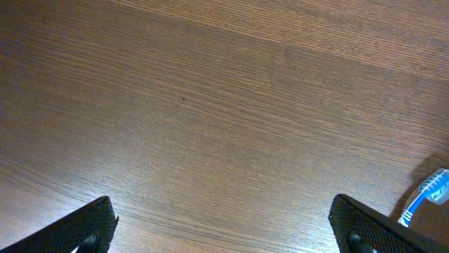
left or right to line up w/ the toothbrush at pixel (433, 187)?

I'm going with right.

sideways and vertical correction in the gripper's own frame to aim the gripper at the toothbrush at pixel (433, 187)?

You'd move 23.2 centimetres to the right and 9.8 centimetres down.

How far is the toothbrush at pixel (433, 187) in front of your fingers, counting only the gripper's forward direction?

Still 12.5 centimetres.

